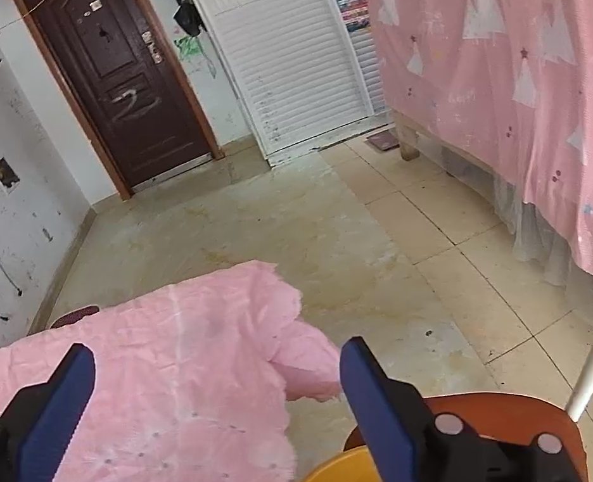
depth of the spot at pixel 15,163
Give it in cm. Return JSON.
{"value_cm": 193.5}

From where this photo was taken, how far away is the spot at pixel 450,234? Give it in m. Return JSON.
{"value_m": 1.436}

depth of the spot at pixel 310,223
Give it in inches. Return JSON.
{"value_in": 70.8}

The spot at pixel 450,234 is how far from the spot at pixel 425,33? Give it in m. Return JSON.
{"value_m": 0.783}

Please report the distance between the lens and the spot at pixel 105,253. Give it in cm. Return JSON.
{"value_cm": 223.0}

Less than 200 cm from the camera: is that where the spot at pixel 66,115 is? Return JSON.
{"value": false}

